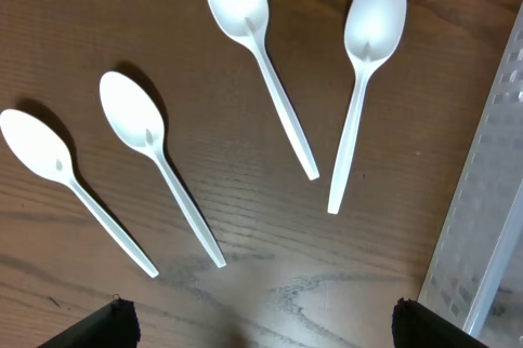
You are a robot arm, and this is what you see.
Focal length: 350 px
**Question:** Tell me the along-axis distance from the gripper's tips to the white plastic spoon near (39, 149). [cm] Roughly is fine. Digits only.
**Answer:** 18

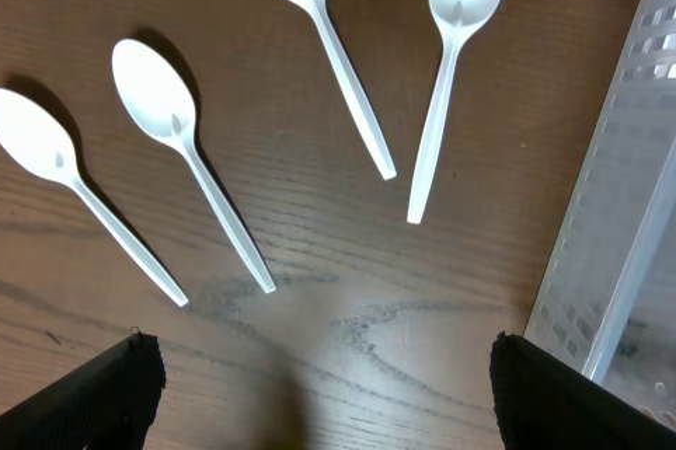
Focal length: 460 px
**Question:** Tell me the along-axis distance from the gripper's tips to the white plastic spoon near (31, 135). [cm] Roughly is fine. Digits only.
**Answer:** 18

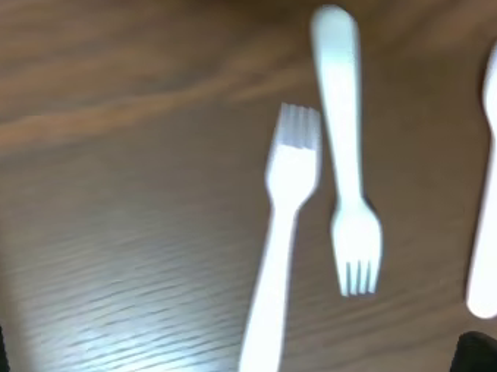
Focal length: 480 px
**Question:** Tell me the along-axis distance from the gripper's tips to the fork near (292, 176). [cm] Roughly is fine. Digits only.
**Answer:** 17

